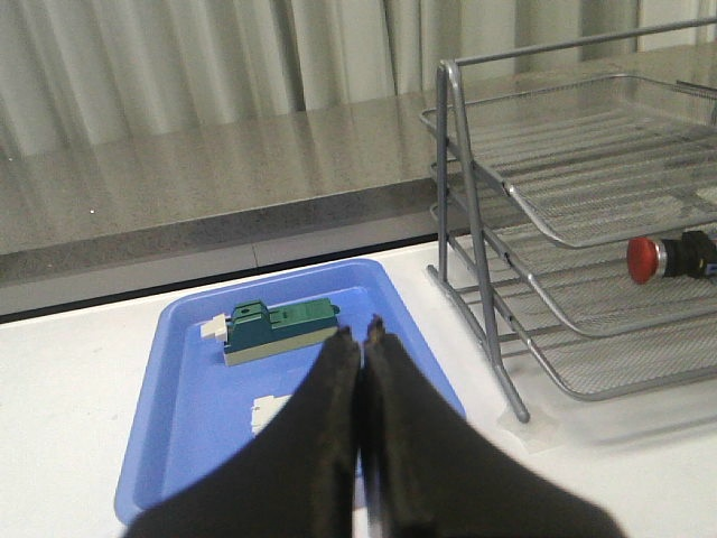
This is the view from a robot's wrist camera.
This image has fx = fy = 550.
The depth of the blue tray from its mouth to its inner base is 1 inch.
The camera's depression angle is 28°.
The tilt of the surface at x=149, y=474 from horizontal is 61°.
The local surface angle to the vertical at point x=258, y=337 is 4°.
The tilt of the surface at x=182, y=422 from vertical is 85°.
